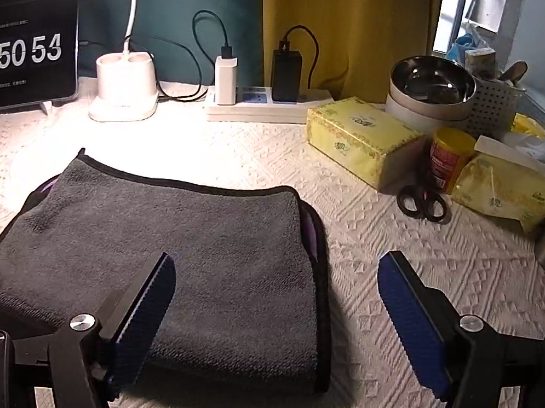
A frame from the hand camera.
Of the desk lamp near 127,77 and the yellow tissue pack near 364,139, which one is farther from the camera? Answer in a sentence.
Of the yellow tissue pack near 364,139 and the desk lamp near 127,77, the one sitting further away is the desk lamp.

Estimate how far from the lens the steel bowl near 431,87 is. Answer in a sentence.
The range from the camera to the steel bowl near 431,87 is 42.3cm.

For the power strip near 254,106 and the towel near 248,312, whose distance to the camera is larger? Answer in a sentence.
Of the power strip near 254,106 and the towel near 248,312, the one farther from the camera is the power strip.

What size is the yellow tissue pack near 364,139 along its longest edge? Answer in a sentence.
The longest measurement of the yellow tissue pack near 364,139 is around 14.5cm.

